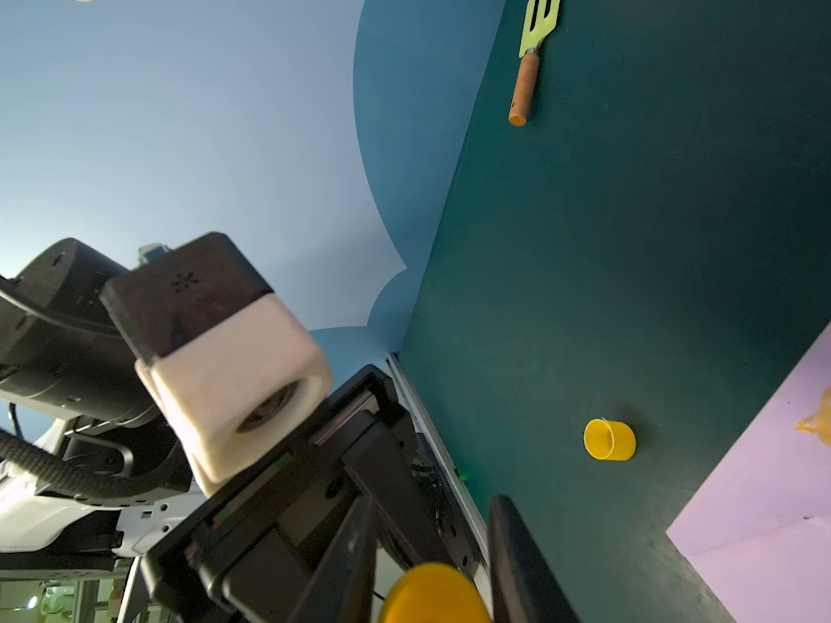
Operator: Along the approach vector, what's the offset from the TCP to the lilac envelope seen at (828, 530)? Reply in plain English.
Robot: Something like 2.5 inches.
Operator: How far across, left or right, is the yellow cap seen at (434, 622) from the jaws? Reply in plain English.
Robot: Something like 0.1 inches left.
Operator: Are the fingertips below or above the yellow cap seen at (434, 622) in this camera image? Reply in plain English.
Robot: The fingertips appear above the yellow cap seen at (434, 622) in the camera image.
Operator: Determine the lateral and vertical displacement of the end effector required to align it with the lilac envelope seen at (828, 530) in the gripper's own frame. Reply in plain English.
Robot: Shift 7.5 inches right and 3.5 inches down.
